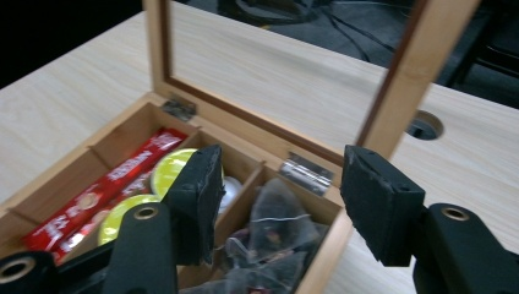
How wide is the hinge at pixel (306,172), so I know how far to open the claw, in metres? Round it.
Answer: Roughly 0.02 m.
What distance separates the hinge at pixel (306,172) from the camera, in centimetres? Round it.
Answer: It's about 20 cm away.
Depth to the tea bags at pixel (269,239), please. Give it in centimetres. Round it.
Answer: 19 cm or so.
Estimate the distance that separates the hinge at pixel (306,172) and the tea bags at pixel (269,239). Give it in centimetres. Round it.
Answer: About 6 cm, straight-line.
